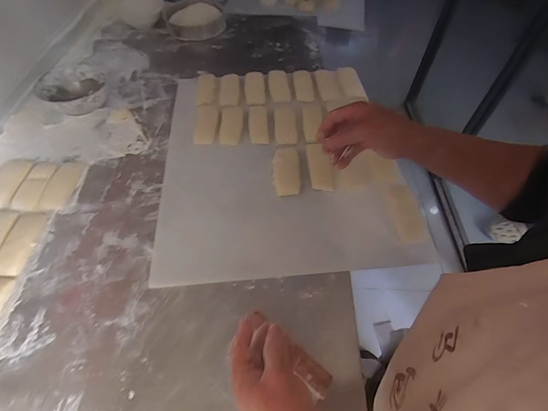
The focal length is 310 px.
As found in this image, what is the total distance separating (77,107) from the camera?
715 millimetres

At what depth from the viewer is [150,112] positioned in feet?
2.524

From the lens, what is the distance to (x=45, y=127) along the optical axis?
729 millimetres

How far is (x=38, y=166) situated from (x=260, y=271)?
529mm

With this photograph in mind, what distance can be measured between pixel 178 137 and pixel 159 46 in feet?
1.507

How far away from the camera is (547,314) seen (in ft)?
0.709

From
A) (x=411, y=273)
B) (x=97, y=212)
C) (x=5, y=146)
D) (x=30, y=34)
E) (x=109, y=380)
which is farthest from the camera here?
(x=30, y=34)

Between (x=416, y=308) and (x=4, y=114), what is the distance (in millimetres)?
955

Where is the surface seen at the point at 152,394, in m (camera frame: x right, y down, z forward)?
(-0.167, 0.262, 0.422)

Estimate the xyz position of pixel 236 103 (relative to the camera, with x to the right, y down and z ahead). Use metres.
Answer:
(-0.093, -0.254, 0.765)

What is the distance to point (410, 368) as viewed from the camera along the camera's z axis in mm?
332

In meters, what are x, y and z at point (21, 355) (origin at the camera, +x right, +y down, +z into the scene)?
(-0.370, 0.220, 0.448)

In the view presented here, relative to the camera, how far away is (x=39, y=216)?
0.582 metres

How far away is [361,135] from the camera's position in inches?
17.53

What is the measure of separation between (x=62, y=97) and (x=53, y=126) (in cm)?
8.7

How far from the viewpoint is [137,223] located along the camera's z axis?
57.8 centimetres

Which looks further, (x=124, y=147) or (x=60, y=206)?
(x=124, y=147)

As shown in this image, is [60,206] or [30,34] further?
[30,34]

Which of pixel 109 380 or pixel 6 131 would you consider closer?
pixel 109 380

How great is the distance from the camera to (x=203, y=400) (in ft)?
1.373

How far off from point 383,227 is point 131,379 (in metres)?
0.471

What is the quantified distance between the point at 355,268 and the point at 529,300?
0.977 ft

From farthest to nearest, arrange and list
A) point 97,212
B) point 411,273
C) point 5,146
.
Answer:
point 5,146, point 97,212, point 411,273
